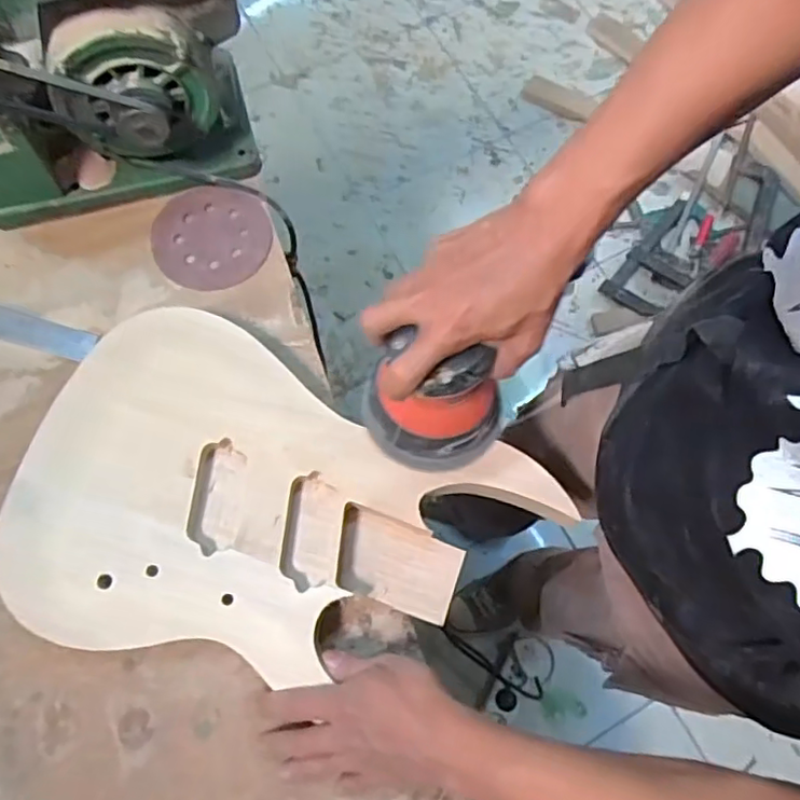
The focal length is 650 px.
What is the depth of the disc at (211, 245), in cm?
66.8
